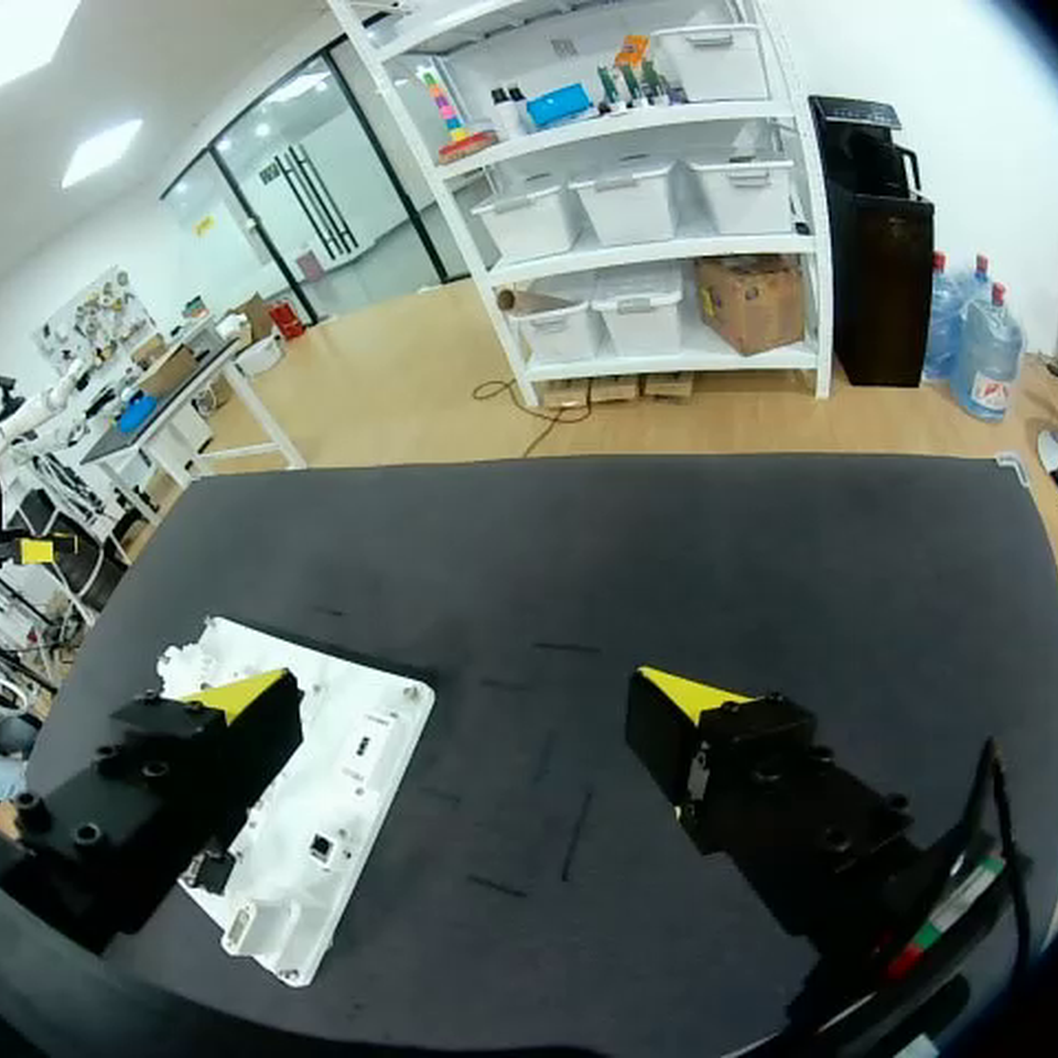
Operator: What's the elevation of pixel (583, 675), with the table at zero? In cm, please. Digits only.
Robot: 0
